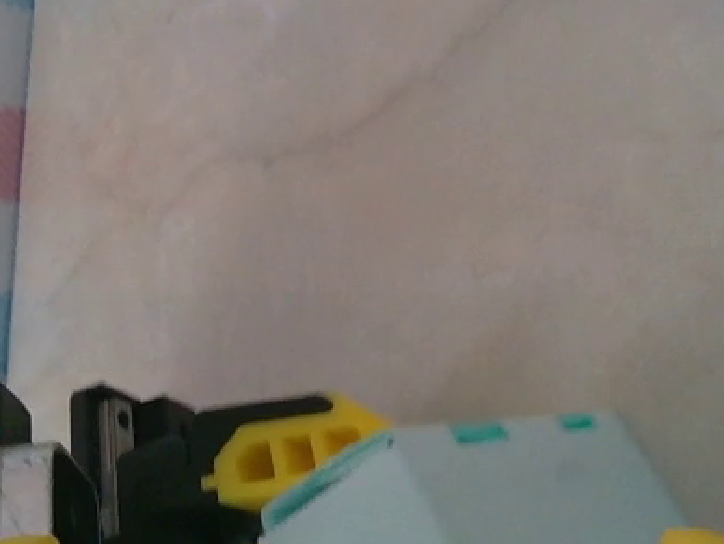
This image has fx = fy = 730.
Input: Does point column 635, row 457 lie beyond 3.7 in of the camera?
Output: Yes.
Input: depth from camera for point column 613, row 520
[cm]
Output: About 16.4 cm.
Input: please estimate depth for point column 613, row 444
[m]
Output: About 0.191 m.
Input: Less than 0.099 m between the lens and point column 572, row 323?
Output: No.
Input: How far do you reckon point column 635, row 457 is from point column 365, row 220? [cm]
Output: About 13.8 cm.
